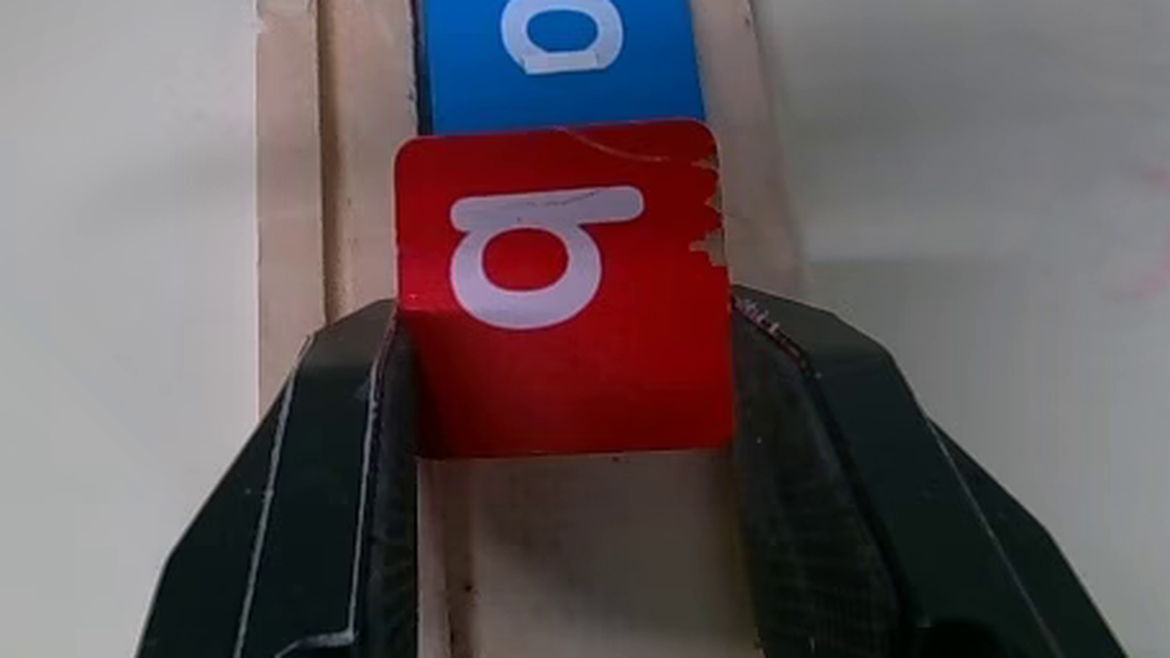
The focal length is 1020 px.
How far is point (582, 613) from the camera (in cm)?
10.7
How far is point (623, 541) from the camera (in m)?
0.110
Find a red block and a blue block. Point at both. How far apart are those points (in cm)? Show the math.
Red block: pixel (564, 282), depth ~ 9.7 cm
Blue block: pixel (556, 21), depth ~ 12.4 cm
Difference across the image ~ 3.1 cm
Depth difference = 12.4 - 9.7 = 2.7 cm
Total distance = sqrt(difference across the image**2 + depth difference**2) = sqrt(3.1**2 + 2.7**2) = 4.1 cm
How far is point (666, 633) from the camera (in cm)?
10.7
